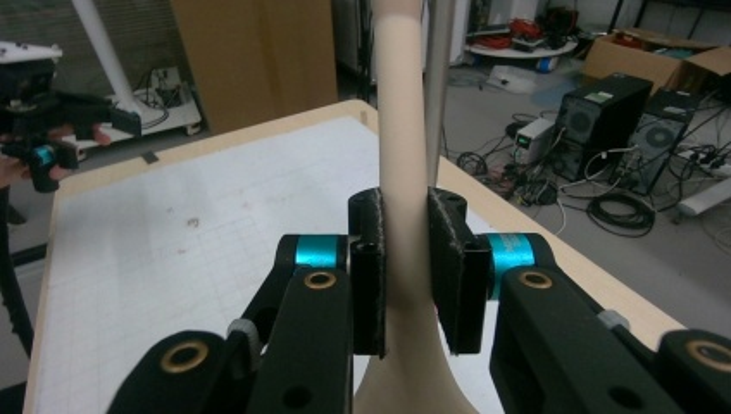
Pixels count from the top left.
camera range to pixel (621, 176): 4.9 ft.
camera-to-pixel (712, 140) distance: 6.1 ft.
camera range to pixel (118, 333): 1.2 ft.
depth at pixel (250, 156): 2.1 ft.
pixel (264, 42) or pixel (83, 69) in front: Pixel (264, 42).
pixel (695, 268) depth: 4.0 ft.
